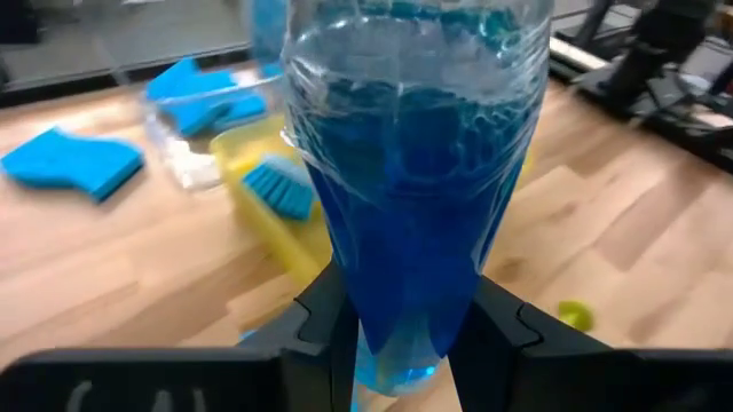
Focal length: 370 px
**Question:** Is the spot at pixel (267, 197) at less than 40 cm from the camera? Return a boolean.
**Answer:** True

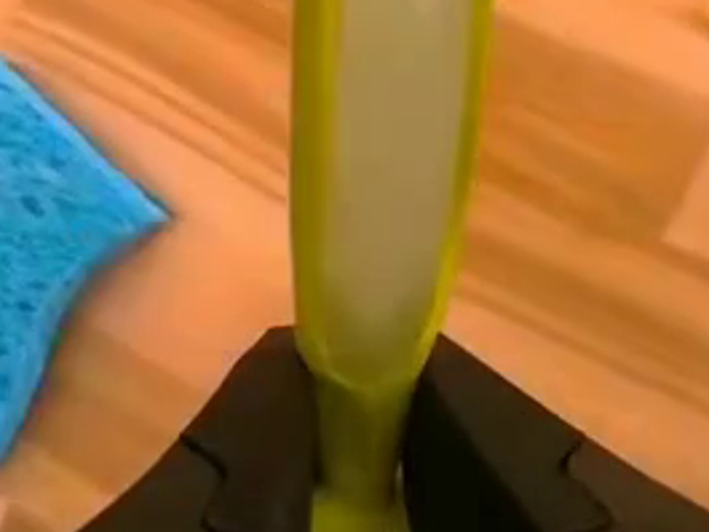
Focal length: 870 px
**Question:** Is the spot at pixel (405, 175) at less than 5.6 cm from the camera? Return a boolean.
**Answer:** False

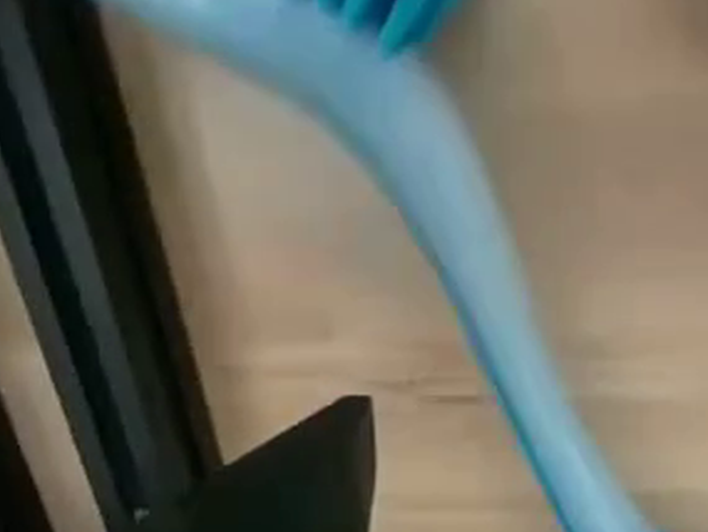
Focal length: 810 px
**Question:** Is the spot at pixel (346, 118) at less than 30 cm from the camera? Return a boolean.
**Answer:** True

